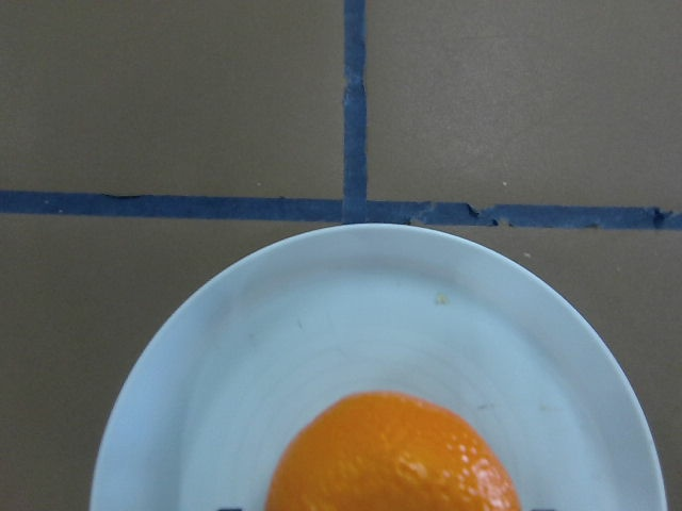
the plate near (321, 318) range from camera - 190 mm
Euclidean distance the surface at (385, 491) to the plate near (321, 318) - 66 mm
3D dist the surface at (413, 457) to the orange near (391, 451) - 7 mm
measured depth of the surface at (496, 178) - 208 mm
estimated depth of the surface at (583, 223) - 204 mm
